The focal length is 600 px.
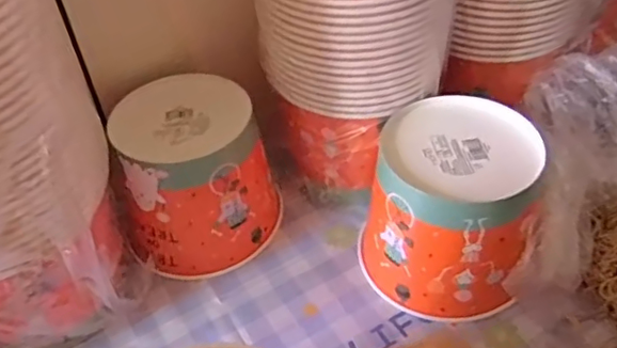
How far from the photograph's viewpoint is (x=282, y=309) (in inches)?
21.64

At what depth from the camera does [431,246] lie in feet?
1.595

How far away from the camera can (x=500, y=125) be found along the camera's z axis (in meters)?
0.513

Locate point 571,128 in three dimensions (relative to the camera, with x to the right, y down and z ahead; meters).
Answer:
(0.254, -0.044, 0.586)

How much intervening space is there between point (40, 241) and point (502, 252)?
348 mm

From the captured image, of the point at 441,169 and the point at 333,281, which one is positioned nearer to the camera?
the point at 441,169

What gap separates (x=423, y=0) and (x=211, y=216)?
0.847ft

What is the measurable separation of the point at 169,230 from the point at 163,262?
0.146 feet

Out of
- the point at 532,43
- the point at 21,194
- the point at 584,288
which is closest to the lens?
the point at 21,194

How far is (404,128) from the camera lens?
52.2cm

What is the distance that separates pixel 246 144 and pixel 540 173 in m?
0.247

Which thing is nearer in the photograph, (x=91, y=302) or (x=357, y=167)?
(x=91, y=302)

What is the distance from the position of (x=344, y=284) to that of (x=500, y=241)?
15.5cm

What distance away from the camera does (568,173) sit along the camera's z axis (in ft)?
1.606

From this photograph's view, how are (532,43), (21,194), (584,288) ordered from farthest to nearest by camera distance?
(532,43), (584,288), (21,194)

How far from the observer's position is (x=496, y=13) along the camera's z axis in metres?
0.551

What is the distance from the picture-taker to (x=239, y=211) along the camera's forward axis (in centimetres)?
55.1

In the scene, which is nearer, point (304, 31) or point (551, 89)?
point (304, 31)

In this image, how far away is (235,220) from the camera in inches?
21.74

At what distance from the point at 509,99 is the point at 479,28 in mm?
92

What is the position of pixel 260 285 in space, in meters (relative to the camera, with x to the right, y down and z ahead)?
(-0.045, 0.106, 0.570)

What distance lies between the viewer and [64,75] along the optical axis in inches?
16.51

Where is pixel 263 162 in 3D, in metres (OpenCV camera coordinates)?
(-0.043, -0.011, 0.572)
